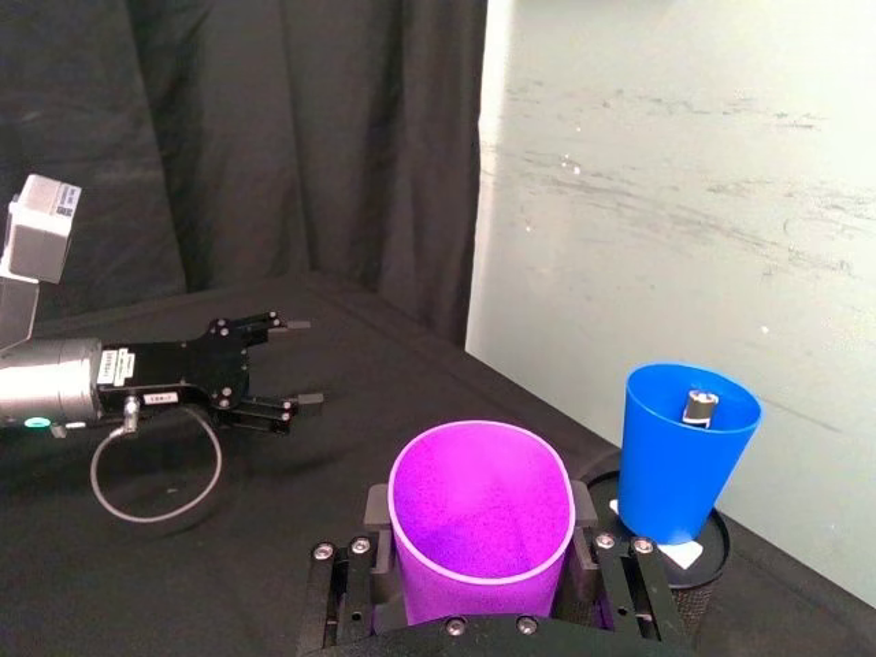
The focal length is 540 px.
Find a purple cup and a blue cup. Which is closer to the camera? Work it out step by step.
Purple cup: pixel (482, 507), depth ~ 17.1 cm
Blue cup: pixel (676, 464), depth ~ 25.4 cm
Depths: 17.1 < 25.4
Closer to the camera: purple cup
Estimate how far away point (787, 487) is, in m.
0.692
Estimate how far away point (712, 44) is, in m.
0.627
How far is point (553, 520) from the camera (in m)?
0.156
